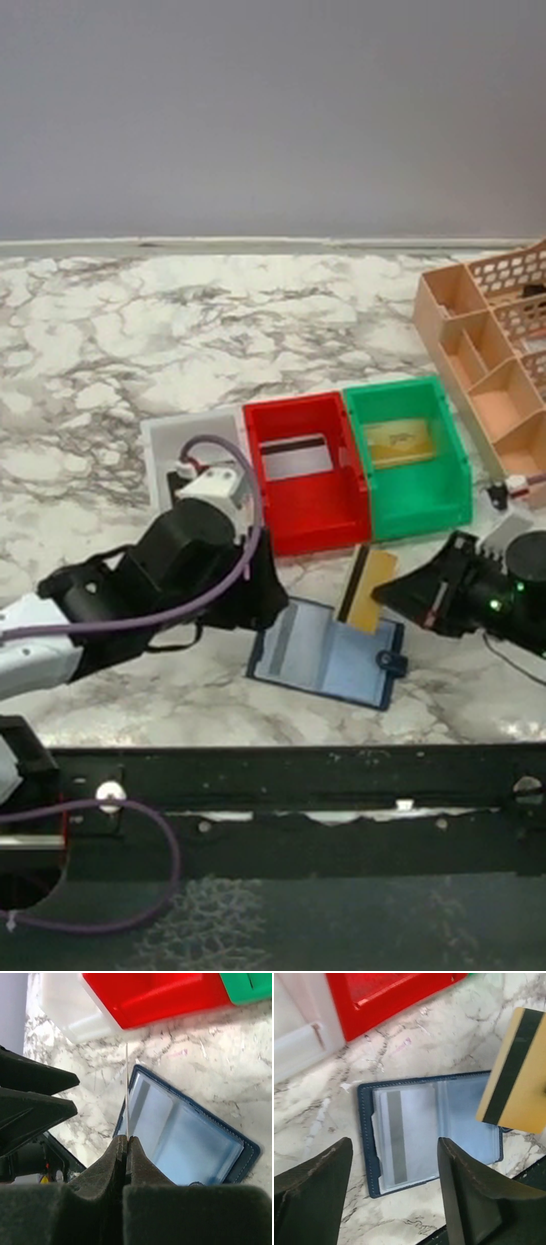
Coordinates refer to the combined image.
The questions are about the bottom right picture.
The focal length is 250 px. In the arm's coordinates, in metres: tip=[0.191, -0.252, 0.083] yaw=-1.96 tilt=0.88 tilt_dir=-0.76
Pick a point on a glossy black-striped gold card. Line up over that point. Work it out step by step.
Glossy black-striped gold card: at (536, 1069)
Going straight down, the gripper lands at: (366, 1128)
Offset right in the image ≈ 0.094 m
Offset up in the image ≈ 0.046 m
Image right, in the arm's axes = (cos(yaw), sin(yaw)) = (cos(-1.96), sin(-1.96)) = (-0.379, -0.925)
Image up, in the arm's axes = (-sin(yaw), cos(yaw)) = (0.925, -0.379)
Move = offset right × image right + offset up × image up = 0.094 × (-0.379, -0.925) + 0.046 × (0.925, -0.379) = (0.007, -0.104) m
New position = tip + move = (0.191, -0.252) + (0.007, -0.104) = (0.198, -0.356) m
Length of the move = √(0.007² + (-0.104)²) = 0.104 m
Already lined up (within 0.02 m)? 0.104 ≥ 0.02, so no
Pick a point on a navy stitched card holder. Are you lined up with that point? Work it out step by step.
Navy stitched card holder: at (420, 1126)
Going straight down, the gripper lands at: (366, 1128)
Offset right in the image ≈ 0.054 m
Offset up in the image ≈ -0.002 m
Image right, in the arm's axes = (cos(yaw), sin(yaw)) = (cos(-1.96), sin(-1.96)) = (-0.379, -0.925)
Image up, in the arm's axes = (-sin(yaw), cos(yaw)) = (0.925, -0.379)
Move = offset right × image right + offset up × image up = 0.054 × (-0.379, -0.925) + (-0.002) × (0.925, -0.379) = (-0.022, -0.049) m
New position = tip + move = (0.191, -0.252) + (-0.022, -0.049) = (0.169, -0.301) m
Length of the move = √((-0.022)² + (-0.049)²) = 0.054 m
Lined up (within 0.02 m)? 0.054 ≥ 0.02, so no
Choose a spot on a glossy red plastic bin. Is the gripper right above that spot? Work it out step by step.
Glossy red plastic bin: at (392, 996)
Going straight down, the gripper lands at: (366, 1128)
Offset right in the image ≈ 0.009 m
Offset up in the image ≈ 0.098 m
Image right, in the arm's axes = (cos(yaw), sin(yaw)) = (cos(-1.96), sin(-1.96)) = (-0.379, -0.925)
Image up, in the arm's axes = (-sin(yaw), cos(yaw)) = (0.925, -0.379)
Move = offset right × image right + offset up × image up = 0.009 × (-0.379, -0.925) + 0.098 × (0.925, -0.379) = (0.087, -0.045) m
New position = tip + move = (0.191, -0.252) + (0.087, -0.045) = (0.278, -0.297) m
Length of the move = √(0.087² + (-0.045)²) = 0.098 m
Lined up (within 0.02 m)? 0.098 ≥ 0.02, so no
